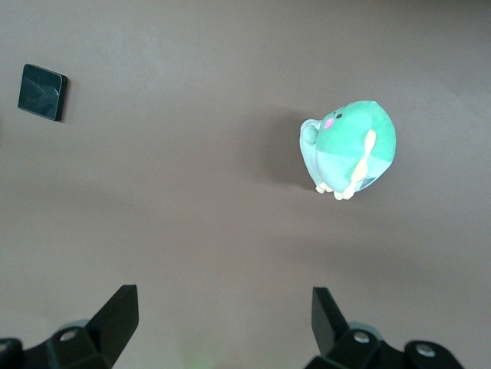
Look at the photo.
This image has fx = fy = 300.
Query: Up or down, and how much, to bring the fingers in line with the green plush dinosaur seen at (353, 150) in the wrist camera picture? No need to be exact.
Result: up: 8 centimetres
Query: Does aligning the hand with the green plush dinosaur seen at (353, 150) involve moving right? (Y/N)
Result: Y
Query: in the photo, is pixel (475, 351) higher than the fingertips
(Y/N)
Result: N
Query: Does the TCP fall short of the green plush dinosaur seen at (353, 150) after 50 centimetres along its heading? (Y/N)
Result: N
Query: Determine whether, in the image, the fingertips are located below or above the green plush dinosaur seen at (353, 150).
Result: below
